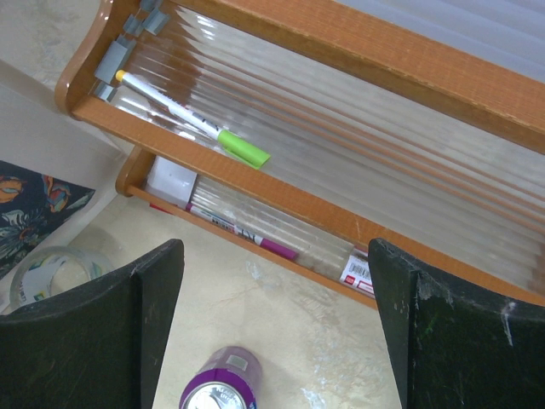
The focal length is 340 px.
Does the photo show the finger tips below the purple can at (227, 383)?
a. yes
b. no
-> b. no
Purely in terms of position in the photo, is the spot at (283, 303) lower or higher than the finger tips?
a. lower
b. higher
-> a. lower
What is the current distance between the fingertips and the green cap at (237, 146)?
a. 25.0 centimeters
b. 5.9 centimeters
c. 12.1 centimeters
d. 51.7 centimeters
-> c. 12.1 centimeters
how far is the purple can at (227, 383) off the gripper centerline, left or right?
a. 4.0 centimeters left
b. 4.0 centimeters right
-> a. 4.0 centimeters left
